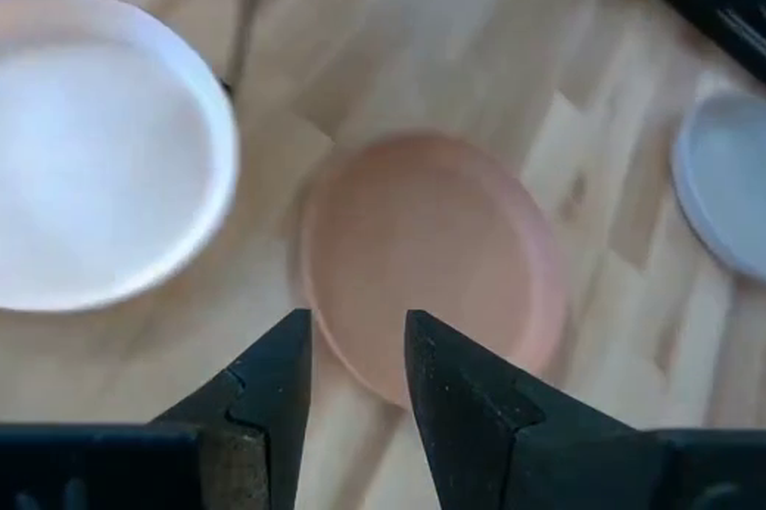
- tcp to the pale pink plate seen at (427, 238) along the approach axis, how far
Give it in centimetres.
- About 21.7 centimetres along the axis.
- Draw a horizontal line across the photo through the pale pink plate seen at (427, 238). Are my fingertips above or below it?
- In the photo, the fingertips are below the pale pink plate seen at (427, 238).
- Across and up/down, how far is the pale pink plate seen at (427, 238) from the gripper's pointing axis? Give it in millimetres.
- You'd move 63 millimetres to the right and 50 millimetres down.
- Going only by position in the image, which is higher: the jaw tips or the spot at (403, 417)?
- The jaw tips are higher in the image.
